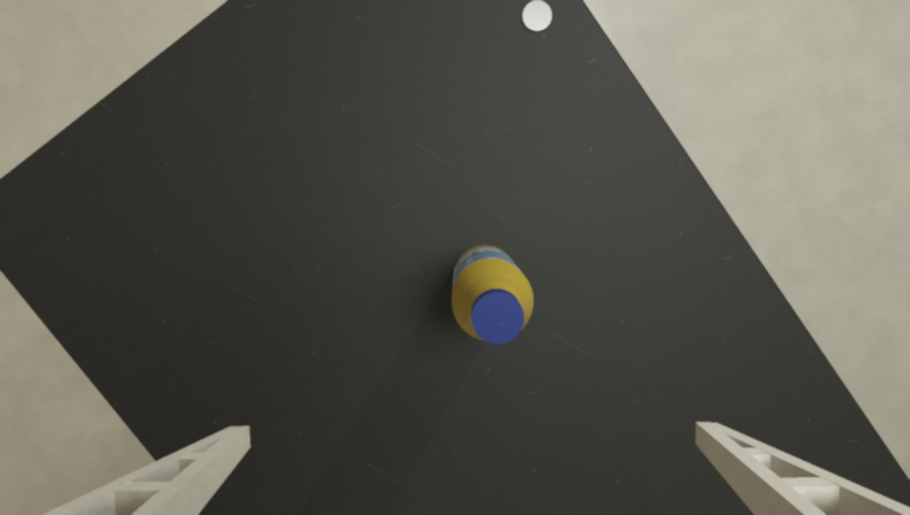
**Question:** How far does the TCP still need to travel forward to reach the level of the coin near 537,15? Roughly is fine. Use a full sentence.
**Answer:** Ignoring sideways offset, the coin near 537,15 is ahead of the fingertips along the gripper's axis by 36 cm.

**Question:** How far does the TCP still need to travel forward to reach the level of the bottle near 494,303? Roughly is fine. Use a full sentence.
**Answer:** Ignoring sideways offset, the bottle near 494,303 is ahead of the fingertips along the gripper's axis by 19 cm.

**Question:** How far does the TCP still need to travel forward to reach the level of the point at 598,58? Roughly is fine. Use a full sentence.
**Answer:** Ignoring sideways offset, the point at 598,58 is ahead of the fingertips along the gripper's axis by 36 cm.

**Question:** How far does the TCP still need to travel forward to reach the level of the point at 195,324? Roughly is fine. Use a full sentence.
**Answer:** Ignoring sideways offset, the point at 195,324 is ahead of the fingertips along the gripper's axis by 36 cm.

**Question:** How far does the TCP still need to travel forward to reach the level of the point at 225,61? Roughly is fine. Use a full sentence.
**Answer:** Ignoring sideways offset, the point at 225,61 is ahead of the fingertips along the gripper's axis by 36 cm.

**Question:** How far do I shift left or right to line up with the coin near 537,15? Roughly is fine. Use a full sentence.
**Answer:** Taken left-right from the claw, the coin near 537,15 is located 6 cm right.

